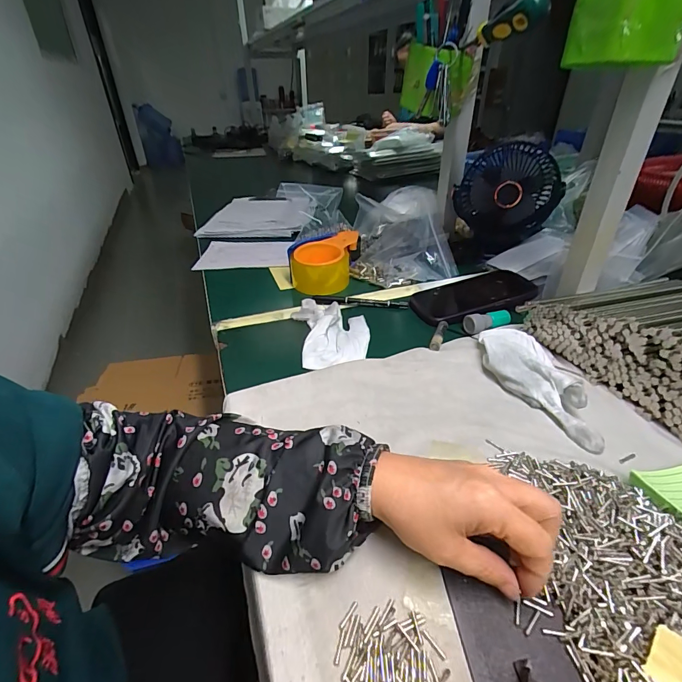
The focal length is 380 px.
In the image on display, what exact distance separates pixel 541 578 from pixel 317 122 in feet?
8.397

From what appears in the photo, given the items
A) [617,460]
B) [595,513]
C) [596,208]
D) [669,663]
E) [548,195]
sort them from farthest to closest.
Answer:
[548,195] > [596,208] > [617,460] > [595,513] > [669,663]

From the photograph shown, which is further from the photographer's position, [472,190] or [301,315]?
[472,190]

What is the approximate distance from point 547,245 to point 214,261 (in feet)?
1.877

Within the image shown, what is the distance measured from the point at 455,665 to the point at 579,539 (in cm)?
12.3

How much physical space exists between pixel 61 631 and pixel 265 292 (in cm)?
53.1

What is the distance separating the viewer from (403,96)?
0.606 meters

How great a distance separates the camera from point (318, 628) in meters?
0.232

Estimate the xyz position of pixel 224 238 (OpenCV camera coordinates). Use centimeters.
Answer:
(-24.8, -21.9, 81.7)

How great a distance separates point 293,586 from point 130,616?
0.310m

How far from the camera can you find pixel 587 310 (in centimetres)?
40.2

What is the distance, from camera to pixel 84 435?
24.9 cm

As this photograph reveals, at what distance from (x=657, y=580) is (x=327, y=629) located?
0.204 metres

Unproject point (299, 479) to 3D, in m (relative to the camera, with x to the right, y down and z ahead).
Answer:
(-0.028, 0.093, 0.257)

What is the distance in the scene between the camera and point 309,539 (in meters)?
0.239

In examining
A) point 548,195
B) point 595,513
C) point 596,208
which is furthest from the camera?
point 548,195

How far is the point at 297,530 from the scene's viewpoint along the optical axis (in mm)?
251

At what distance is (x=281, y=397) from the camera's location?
0.405 meters

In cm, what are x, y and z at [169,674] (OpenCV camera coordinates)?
(-18.5, 36.0, 41.3)

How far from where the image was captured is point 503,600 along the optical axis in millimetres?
242

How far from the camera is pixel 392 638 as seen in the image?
228mm

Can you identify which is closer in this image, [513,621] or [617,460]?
[513,621]

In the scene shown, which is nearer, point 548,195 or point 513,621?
point 513,621
